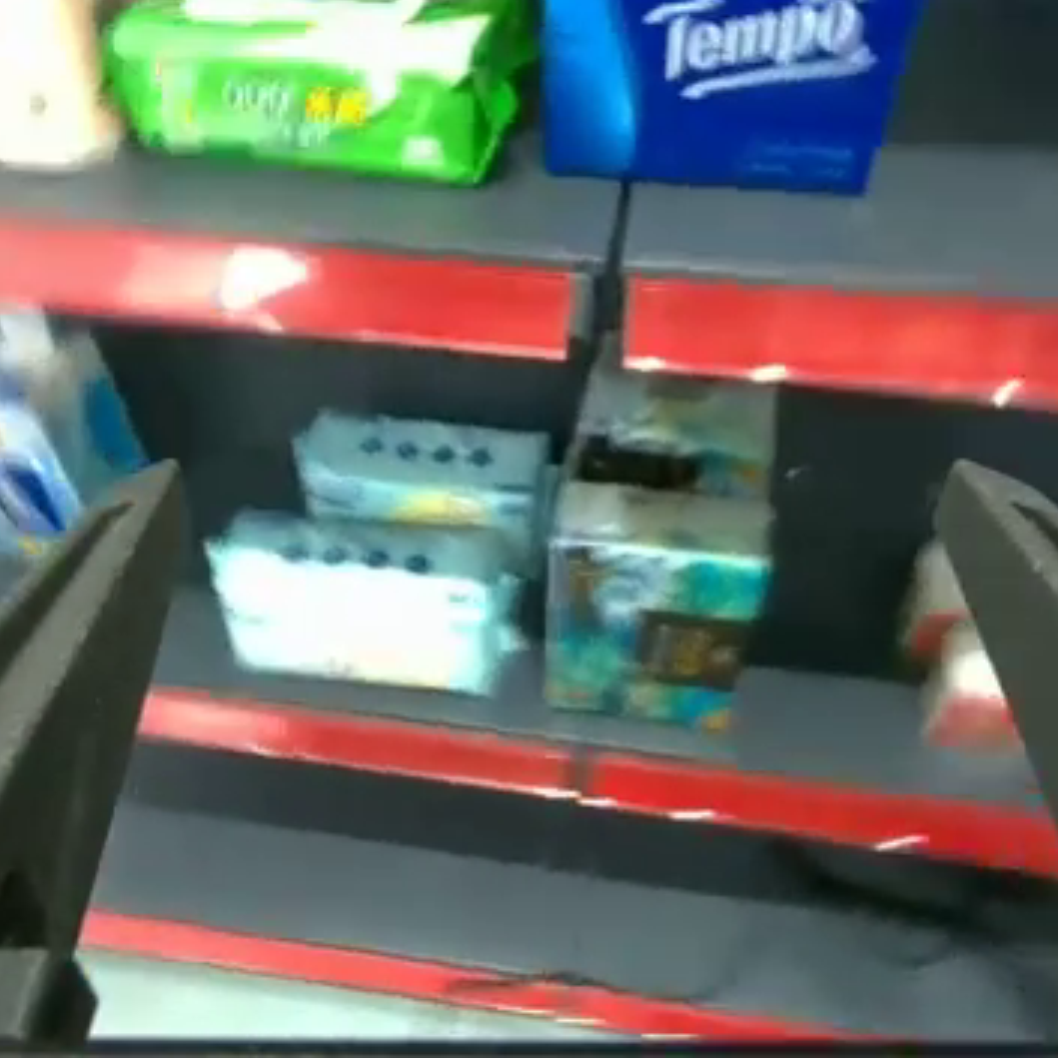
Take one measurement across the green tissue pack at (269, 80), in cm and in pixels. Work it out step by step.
Actual size ≈ 19.7 cm
Endpoints: (112, 80), (511, 80)
Size in the image = 511 - 112 = 399 px
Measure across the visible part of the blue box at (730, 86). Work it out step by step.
Actual size ≈ 15.5 cm
Endpoints: (546, 86), (894, 86)
Size in the image = 894 - 546 = 348 px
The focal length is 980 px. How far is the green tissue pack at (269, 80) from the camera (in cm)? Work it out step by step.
Depth = focal length * actual size / size in the image = 980 * 19.7 / 399 = 48.4 cm
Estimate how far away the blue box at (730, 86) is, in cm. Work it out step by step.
Depth = focal length * actual size / size in the image = 980 * 15.5 / 348 = 43.6 cm
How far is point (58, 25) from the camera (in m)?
0.464
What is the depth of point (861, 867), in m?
1.015
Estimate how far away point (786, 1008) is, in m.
0.935
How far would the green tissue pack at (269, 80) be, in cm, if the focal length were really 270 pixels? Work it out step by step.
Depth = focal length * actual size / size in the image = 270 * 19.7 / 399 = 13.3 cm
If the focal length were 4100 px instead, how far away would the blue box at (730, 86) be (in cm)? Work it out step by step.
Depth = focal length * actual size / size in the image = 4100 * 15.5 / 348 = 182.6 cm
